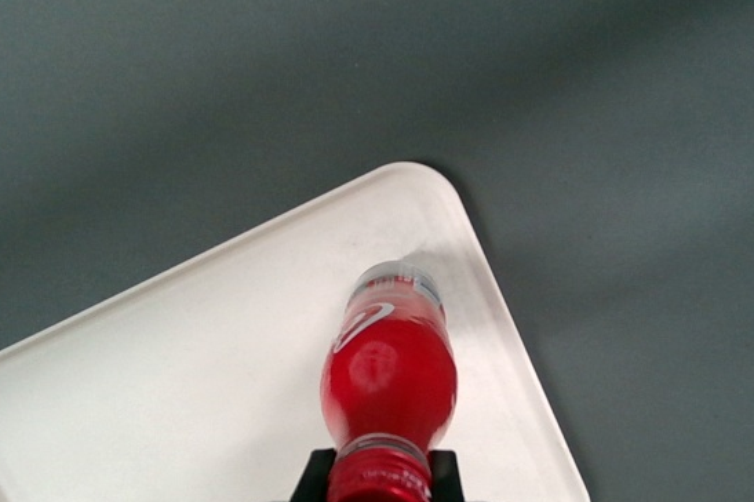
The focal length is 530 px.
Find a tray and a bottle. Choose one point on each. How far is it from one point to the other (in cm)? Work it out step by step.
Tray: at (163, 407), depth: about 33.8 cm
Bottle: at (390, 367), depth: about 17.7 cm
Difference in the image plane: about 15.9 cm
Depth difference = 33.8 - 17.7 = 16.1 cm
Total distance = sqrt(difference in the image plane^2 + depth difference^2) = sqrt(15.9^2 + 16.1^2) = 22.6 cm
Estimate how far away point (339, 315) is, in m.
0.322
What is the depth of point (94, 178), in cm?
31.3
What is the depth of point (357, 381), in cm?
17.5
